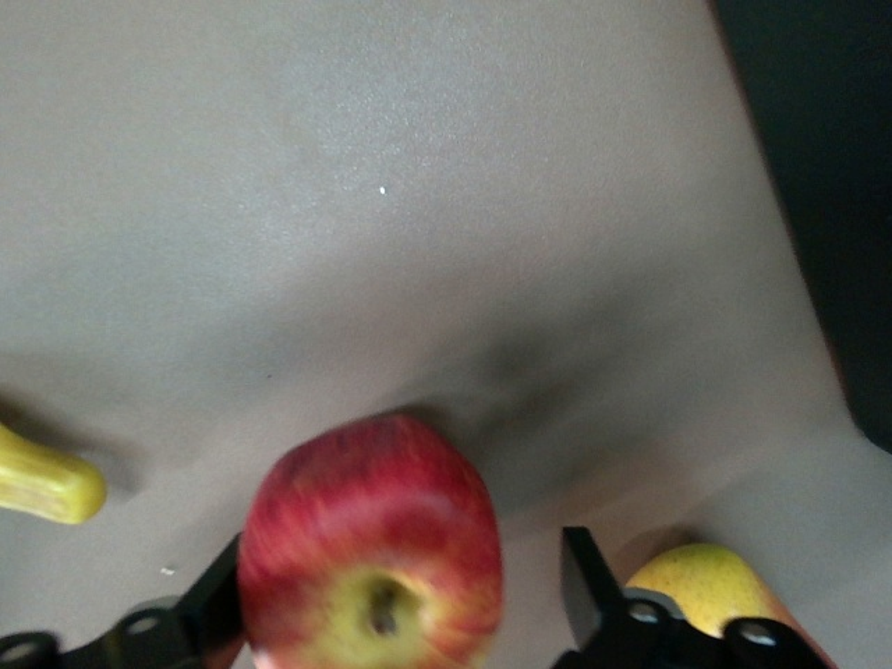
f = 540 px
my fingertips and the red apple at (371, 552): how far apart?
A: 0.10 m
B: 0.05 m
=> B
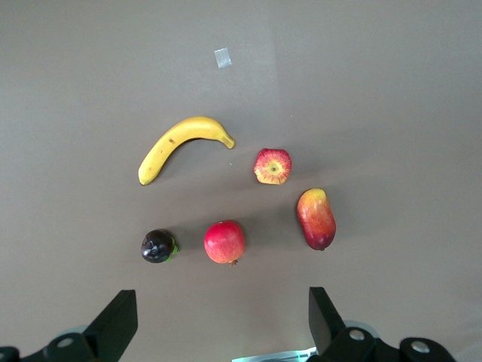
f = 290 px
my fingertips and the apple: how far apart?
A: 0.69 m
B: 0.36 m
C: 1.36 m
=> B
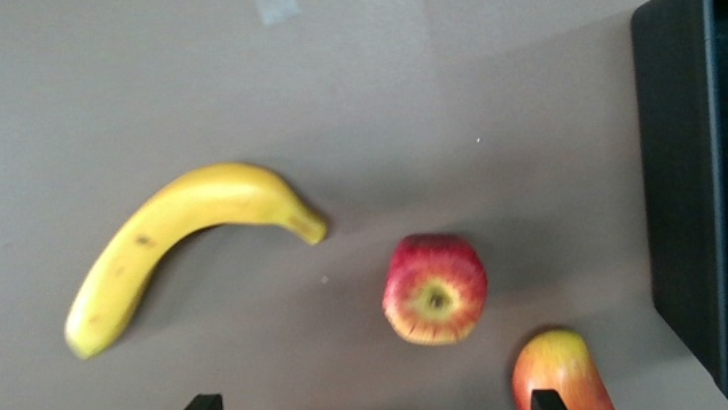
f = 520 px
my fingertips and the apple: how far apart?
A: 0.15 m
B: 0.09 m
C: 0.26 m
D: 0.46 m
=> A
